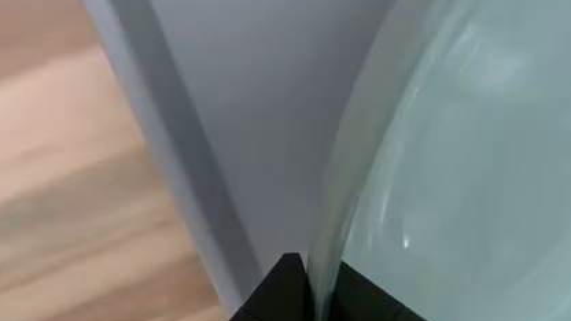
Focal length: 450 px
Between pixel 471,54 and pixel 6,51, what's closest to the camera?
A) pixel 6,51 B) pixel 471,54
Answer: B
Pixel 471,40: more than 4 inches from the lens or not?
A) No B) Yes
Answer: B
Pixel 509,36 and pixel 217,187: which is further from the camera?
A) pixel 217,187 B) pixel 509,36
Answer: A
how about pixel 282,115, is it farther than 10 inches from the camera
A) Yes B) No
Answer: B
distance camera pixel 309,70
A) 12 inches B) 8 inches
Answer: B
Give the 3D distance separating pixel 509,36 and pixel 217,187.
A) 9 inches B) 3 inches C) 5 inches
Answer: C
